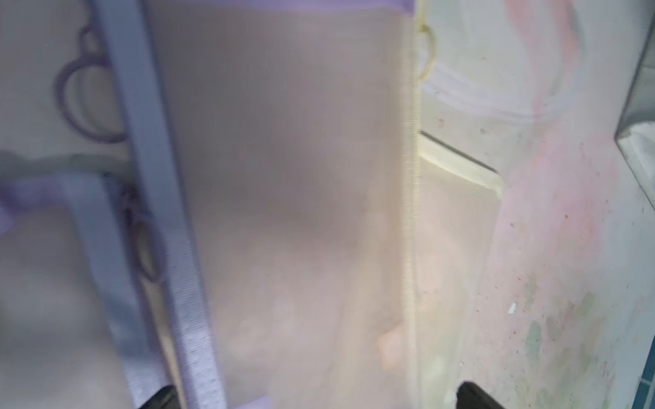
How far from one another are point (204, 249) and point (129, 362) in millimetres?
50

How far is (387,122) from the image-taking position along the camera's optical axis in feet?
0.525

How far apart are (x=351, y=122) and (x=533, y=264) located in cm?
22.9

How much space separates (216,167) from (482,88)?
0.180m

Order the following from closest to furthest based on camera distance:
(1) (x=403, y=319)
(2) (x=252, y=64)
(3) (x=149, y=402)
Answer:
(3) (x=149, y=402) < (2) (x=252, y=64) < (1) (x=403, y=319)

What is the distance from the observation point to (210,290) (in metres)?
0.120

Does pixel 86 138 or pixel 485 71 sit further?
pixel 485 71

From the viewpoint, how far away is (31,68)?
0.289 ft

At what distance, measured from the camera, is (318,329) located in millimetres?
150

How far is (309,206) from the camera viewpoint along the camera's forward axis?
0.141 metres

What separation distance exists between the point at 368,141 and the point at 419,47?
2.33 inches

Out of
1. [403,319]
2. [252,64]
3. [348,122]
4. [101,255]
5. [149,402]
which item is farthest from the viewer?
[403,319]

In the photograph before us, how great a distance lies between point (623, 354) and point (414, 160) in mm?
558

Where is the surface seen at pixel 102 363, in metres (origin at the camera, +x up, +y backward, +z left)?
(-0.057, -0.102, 0.086)

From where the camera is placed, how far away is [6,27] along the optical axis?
85 mm

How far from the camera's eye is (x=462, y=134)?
193 mm

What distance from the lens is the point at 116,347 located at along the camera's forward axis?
10.4cm

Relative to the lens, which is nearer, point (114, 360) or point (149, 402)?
point (149, 402)

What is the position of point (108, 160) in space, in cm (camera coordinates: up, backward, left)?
(1.4, -9.9, 7.7)

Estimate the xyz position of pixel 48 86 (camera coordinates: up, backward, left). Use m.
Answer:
(0.035, -0.090, 0.089)

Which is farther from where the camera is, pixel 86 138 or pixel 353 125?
pixel 353 125

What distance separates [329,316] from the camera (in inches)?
6.00

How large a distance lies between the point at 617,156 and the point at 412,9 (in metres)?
0.325
